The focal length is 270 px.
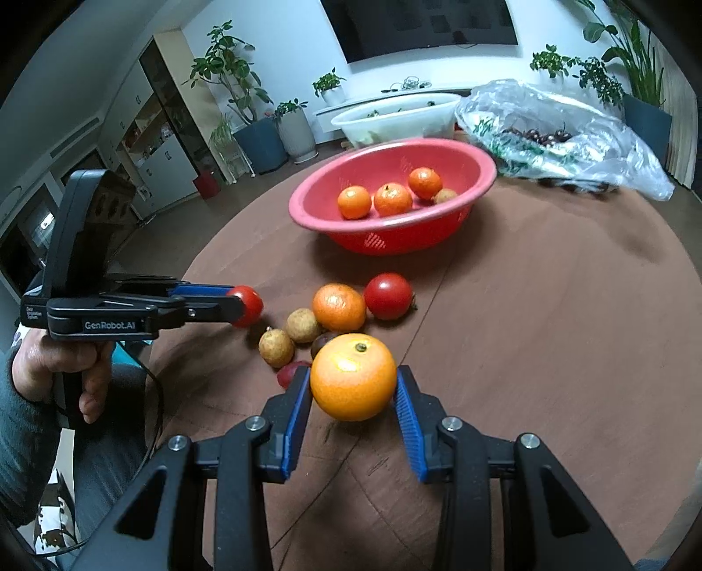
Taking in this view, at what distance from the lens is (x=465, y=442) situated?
68mm

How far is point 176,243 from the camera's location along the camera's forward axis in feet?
6.607

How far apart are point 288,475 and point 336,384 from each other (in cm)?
4.1

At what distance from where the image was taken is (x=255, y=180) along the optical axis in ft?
7.603

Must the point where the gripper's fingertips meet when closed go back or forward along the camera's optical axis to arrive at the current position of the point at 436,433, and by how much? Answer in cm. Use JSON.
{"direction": "back", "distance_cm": 5.4}

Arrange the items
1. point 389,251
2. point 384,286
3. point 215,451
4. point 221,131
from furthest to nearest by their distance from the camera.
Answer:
point 221,131 → point 389,251 → point 384,286 → point 215,451

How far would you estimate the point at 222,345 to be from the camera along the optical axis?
223 millimetres

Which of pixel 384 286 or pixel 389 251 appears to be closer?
pixel 384 286

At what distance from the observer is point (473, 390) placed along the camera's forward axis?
0.443 feet

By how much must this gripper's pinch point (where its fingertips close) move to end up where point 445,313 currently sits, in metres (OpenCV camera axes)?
(0.062, -0.031, 0.046)

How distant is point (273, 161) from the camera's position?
2201mm

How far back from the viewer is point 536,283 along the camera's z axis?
0.164 meters

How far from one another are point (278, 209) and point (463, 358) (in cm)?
34.7

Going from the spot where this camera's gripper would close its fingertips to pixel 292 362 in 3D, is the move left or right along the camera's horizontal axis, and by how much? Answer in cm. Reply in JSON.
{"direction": "left", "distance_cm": 4.4}

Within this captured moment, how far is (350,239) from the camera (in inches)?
8.04

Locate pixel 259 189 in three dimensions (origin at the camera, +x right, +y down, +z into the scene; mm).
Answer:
(-793, -980, 2049)

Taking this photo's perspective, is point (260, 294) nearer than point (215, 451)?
No

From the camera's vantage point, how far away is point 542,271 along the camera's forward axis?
0.552 feet

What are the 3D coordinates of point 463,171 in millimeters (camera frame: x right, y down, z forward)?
(112, -135, 231)

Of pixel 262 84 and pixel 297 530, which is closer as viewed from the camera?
pixel 297 530

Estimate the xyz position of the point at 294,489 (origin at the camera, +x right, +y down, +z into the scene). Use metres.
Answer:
(-0.033, 0.106, 0.125)

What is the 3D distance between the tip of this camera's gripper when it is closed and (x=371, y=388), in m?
0.030

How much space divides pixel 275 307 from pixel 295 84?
241.9cm

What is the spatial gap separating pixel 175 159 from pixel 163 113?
27.34 inches

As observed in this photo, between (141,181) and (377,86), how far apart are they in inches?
161.87

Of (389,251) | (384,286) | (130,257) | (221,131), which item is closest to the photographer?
(384,286)

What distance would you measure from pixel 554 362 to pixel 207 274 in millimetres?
384
